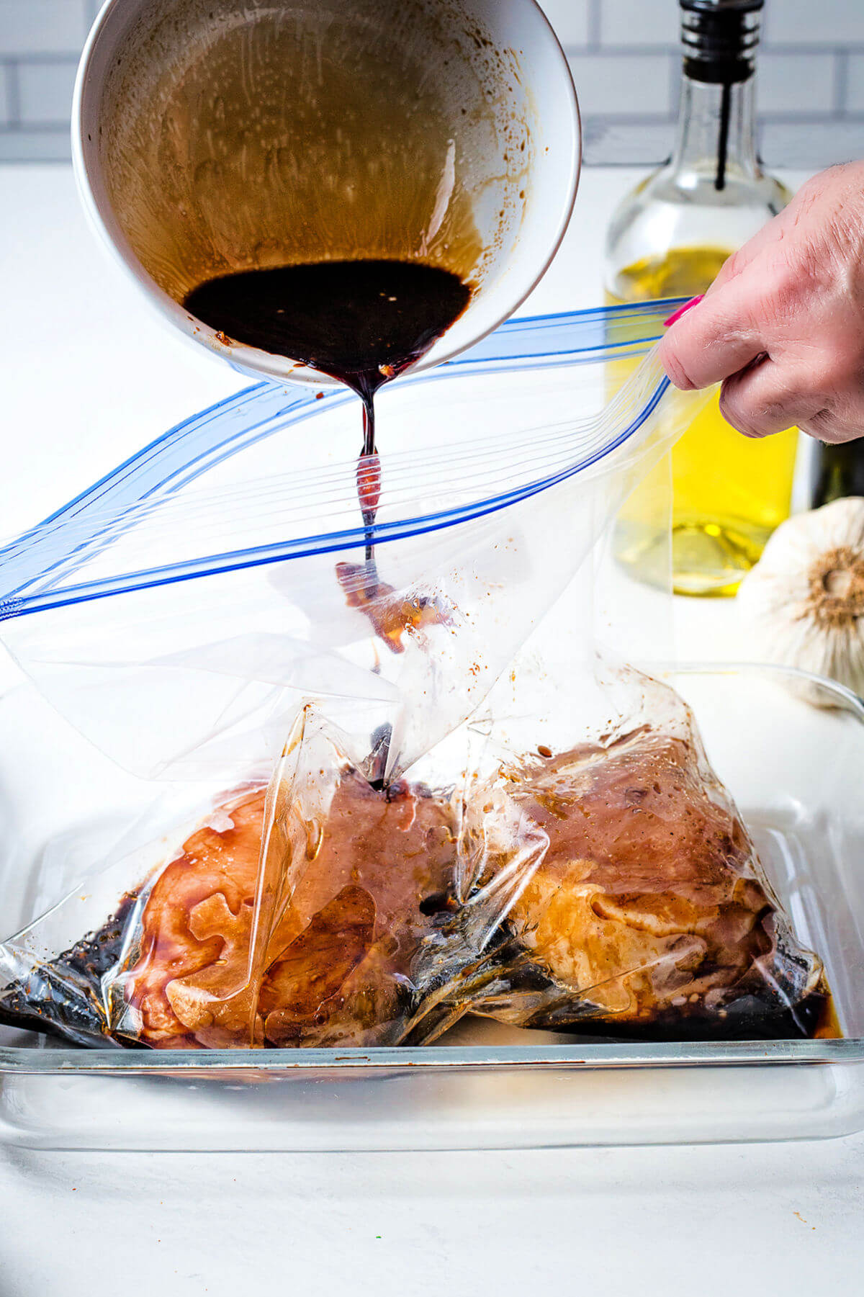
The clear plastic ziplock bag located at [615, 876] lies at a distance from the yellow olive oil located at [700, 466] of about 253 mm.
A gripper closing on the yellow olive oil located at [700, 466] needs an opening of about 68 mm.
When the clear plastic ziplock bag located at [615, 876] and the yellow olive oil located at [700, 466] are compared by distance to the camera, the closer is the clear plastic ziplock bag.
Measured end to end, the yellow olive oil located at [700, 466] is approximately 143 mm.
